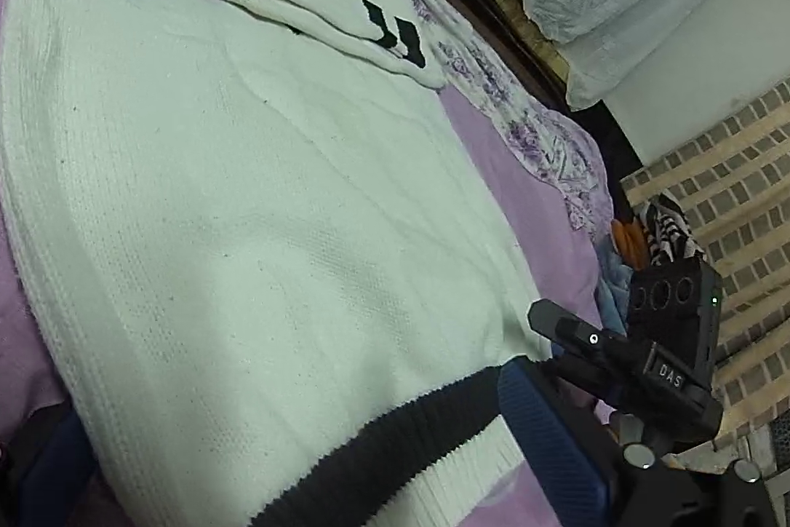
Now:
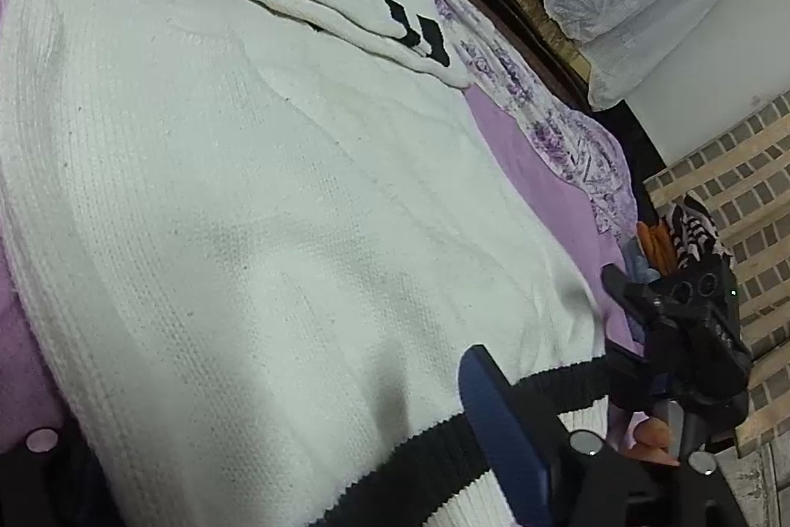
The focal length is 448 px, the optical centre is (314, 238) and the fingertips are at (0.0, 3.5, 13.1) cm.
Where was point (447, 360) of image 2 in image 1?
[414, 344]
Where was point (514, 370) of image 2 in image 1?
[478, 358]
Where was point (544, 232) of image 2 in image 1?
[514, 227]
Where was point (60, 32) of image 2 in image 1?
[56, 37]
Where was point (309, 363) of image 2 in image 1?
[283, 343]
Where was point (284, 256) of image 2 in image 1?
[261, 245]
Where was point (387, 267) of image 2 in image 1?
[356, 257]
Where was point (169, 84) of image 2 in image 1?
[157, 86]
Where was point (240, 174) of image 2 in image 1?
[222, 170]
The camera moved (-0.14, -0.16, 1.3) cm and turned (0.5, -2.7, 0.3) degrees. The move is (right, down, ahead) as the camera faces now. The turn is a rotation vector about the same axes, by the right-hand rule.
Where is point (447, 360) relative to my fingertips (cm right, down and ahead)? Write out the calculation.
Same point in image 1: (414, 344)
Lens distortion: too large to triangulate
Depth ≈ 15.4 cm
Right of the camera ≈ 4.8 cm
Down from the camera ≈ 4.5 cm
Offset = (right, down, depth) - fingertips = (4.8, 4.5, 15.4) - (0.0, 3.5, 13.1) = (4.8, 1.0, 2.3) cm
Between the fingers? no
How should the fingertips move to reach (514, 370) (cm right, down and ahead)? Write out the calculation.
Same point in image 1: (478, 358)
Lens distortion: too large to triangulate
Depth ≈ 17.4 cm
Right of the camera ≈ 8.6 cm
Down from the camera ≈ 5.7 cm
Offset = (right, down, depth) - fingertips = (8.6, 5.7, 17.4) - (0.0, 3.5, 13.1) = (8.6, 2.2, 4.3) cm
Between the fingers? no
